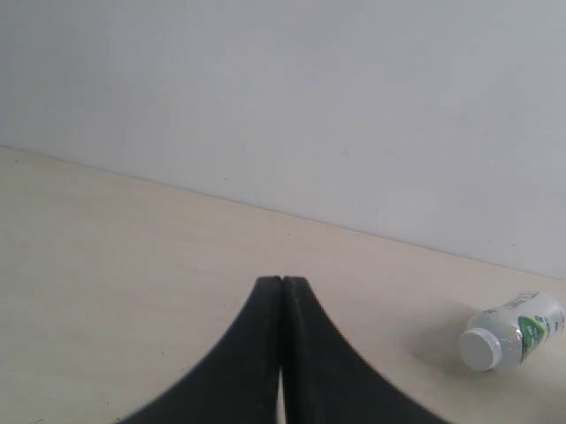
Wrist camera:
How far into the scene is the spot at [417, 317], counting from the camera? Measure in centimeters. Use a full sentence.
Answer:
The estimated depth of the spot at [417, 317] from the camera is 54.3 centimeters.
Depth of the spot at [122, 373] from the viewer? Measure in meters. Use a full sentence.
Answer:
From the viewpoint of this photo, the spot at [122, 373] is 0.356 meters away.
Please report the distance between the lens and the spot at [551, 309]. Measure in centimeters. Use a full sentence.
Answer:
Along the camera's viewing axis, the spot at [551, 309] is 53.0 centimeters out.
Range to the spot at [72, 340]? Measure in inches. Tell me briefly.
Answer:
The spot at [72, 340] is at a depth of 14.7 inches.
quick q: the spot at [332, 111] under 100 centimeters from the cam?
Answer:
Yes.
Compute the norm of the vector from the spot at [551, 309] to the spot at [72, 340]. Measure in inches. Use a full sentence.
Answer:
A straight line from the spot at [551, 309] to the spot at [72, 340] would be 20.7 inches long.
